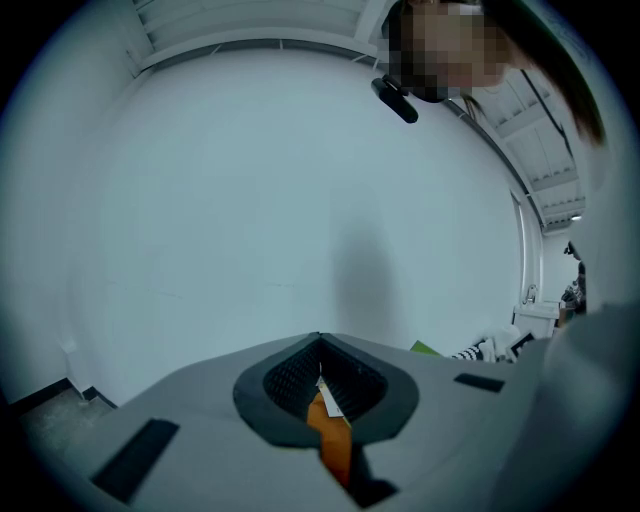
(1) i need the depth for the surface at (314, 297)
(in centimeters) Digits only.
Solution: 46.6
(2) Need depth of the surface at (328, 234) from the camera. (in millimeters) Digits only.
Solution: 487
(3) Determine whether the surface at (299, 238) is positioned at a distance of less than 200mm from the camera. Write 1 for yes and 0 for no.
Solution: 0
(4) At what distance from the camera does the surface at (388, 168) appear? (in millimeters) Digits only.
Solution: 557
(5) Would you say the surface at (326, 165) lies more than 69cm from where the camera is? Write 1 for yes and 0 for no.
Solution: 0
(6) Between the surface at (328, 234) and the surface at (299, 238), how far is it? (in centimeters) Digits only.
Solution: 9.5
